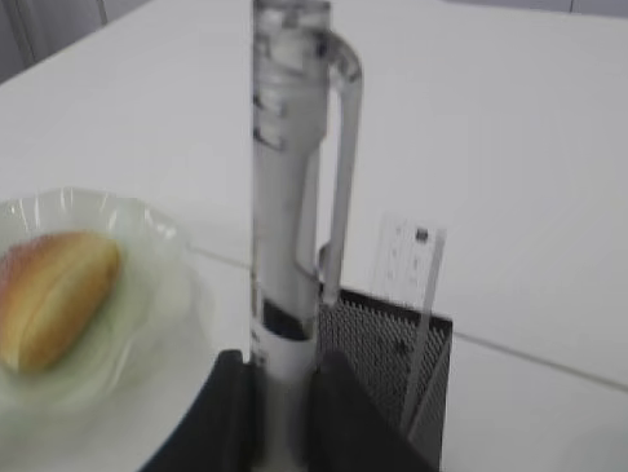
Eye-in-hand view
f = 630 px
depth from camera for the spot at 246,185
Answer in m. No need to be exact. about 0.58 m
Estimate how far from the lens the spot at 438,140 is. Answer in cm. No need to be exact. about 61 cm
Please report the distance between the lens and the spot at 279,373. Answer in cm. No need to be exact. about 11 cm
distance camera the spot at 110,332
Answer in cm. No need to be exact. about 44 cm
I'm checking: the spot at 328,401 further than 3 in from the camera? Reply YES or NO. YES
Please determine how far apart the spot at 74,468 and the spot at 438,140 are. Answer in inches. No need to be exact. about 17 in
